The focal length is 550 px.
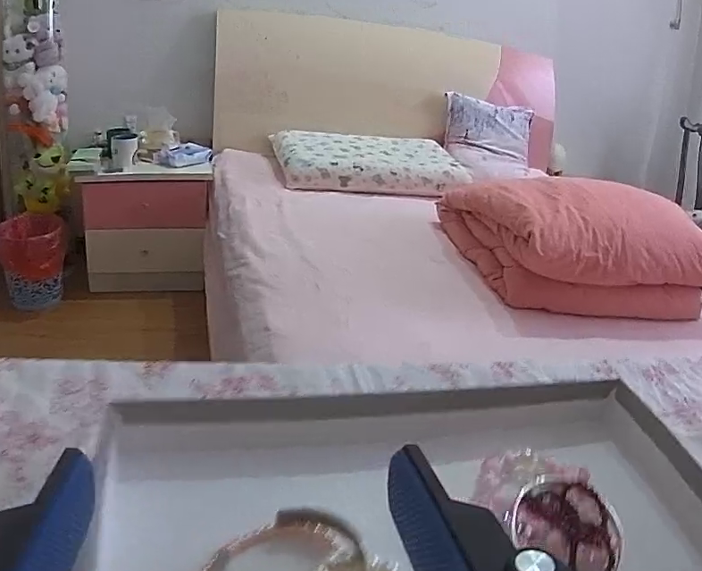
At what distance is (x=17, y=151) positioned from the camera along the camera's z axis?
166.9cm

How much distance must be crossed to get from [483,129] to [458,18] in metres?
0.501

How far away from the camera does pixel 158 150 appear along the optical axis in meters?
1.851

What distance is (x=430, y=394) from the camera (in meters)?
0.302

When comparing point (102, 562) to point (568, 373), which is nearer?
point (102, 562)

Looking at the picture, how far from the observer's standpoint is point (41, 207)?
5.769 feet

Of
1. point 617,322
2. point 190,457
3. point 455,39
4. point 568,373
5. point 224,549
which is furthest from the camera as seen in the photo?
point 455,39

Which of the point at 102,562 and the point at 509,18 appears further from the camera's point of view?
the point at 509,18

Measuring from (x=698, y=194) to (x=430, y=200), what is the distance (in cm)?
154.3

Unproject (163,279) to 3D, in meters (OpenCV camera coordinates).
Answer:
(-0.668, -0.027, 1.891)

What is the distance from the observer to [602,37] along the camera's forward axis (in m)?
2.324

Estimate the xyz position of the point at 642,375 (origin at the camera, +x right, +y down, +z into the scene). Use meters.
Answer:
(0.257, 0.071, 0.424)

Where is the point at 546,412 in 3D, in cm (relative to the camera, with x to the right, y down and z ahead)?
(12.8, 7.8, 33.0)

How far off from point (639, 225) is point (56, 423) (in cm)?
131.9

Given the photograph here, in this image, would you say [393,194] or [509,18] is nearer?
[393,194]

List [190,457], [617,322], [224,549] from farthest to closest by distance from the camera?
[617,322] → [190,457] → [224,549]

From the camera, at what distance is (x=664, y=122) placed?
2.642 metres

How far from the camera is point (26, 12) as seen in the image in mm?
1496

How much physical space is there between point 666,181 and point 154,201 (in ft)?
9.107

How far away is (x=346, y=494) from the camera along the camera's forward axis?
0.262m

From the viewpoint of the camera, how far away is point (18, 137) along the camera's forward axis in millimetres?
1645

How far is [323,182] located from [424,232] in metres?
0.385

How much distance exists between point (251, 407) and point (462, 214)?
1.352 metres
